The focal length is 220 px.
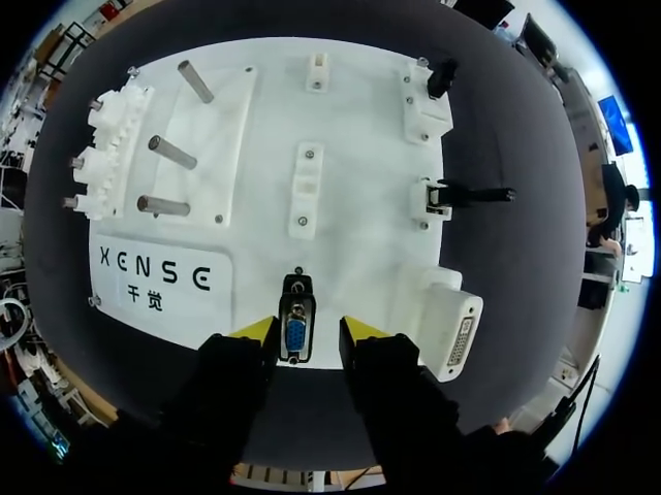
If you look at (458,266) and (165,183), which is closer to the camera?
(165,183)

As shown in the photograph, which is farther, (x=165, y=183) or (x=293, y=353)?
(x=165, y=183)

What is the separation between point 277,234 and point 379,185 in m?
0.071

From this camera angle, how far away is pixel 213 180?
12.0 cm

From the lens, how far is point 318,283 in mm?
133

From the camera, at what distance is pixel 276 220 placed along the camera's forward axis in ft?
0.425

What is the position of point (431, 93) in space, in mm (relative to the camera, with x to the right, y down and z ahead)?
(75, -98, 106)

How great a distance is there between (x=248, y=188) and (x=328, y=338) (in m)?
0.110

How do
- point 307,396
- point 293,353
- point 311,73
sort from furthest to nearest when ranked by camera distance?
point 307,396, point 311,73, point 293,353

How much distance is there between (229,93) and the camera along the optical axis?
0.117 metres

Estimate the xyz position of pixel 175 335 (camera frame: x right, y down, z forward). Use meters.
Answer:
(-0.108, 0.071, 0.127)

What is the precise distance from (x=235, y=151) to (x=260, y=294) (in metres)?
0.092

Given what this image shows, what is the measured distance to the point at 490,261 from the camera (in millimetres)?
151

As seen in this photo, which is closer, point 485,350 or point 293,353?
point 293,353

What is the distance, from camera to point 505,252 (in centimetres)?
15.2

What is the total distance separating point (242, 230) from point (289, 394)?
0.436ft

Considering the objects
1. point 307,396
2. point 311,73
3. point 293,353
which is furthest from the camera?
point 307,396

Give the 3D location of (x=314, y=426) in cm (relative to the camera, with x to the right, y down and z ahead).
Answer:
(-0.4, 17.1, 14.7)

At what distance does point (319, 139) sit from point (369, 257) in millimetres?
81

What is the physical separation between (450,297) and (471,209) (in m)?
0.101

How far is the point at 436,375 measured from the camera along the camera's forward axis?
81mm

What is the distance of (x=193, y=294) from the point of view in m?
0.126

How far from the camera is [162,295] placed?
0.125 meters
